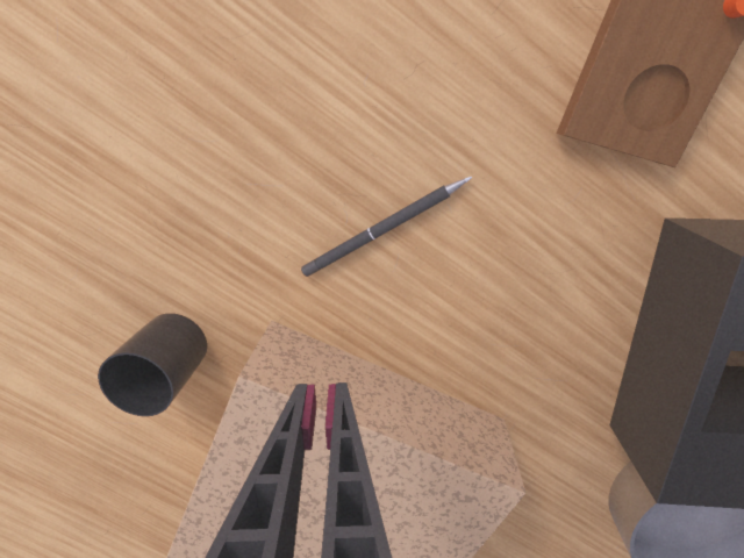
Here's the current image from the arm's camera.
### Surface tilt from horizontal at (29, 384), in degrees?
0

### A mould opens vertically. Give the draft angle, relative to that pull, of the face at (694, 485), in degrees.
90

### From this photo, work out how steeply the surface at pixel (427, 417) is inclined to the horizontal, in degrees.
90

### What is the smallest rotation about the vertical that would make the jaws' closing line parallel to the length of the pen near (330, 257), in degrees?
31

